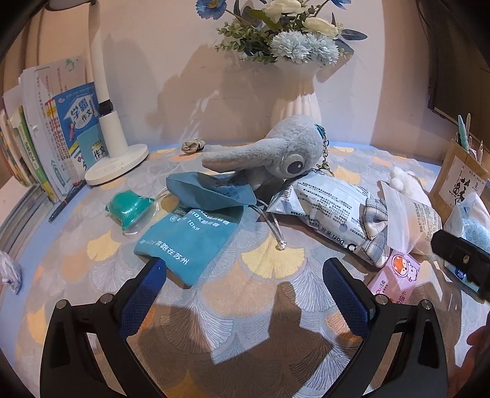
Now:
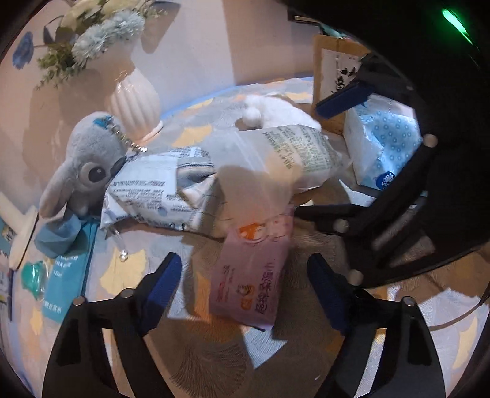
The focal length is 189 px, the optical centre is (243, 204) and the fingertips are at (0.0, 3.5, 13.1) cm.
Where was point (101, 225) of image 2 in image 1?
[270, 209]
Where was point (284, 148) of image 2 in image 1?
[422, 218]
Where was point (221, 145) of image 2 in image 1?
[392, 202]
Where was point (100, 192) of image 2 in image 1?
[280, 181]
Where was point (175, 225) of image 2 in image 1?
[344, 242]
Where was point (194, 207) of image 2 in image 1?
[370, 239]
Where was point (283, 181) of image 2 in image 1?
[414, 239]
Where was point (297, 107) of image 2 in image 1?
[424, 192]
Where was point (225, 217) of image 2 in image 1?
[387, 253]
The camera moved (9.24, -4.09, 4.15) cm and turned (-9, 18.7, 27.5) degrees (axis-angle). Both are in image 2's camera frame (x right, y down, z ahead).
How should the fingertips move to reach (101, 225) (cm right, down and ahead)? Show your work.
Match in image 1: (270, 209)
Lens distortion: too large to triangulate
Depth: about 13.7 cm
Right of the camera: about -13.0 cm
Down from the camera: about 1.9 cm
From the fingertips = (right, down, depth) - fingertips = (-13.0, 1.9, 13.7) - (0.0, 3.5, 13.1) = (-13.0, -1.6, 0.6) cm
Is that point where the fingertips would close? no
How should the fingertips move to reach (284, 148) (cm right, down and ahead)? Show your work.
Match in image 1: (422, 218)
Lens distortion: too large to triangulate
Depth: about 12.5 cm
Right of the camera: about 2.8 cm
Down from the camera: about -3.9 cm
From the fingertips = (right, down, depth) - fingertips = (2.8, -3.9, 12.5) - (0.0, 3.5, 13.1) = (2.8, -7.4, -0.6) cm
Is that point where the fingertips would close? no
